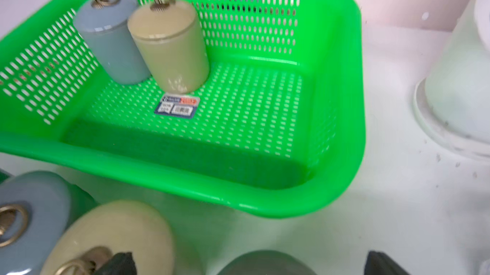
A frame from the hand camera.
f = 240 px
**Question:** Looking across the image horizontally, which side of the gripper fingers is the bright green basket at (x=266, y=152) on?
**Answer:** right

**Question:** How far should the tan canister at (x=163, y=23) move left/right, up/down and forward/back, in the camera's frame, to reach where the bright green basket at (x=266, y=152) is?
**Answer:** right 11.4 cm / down 13.3 cm / forward 0.5 cm

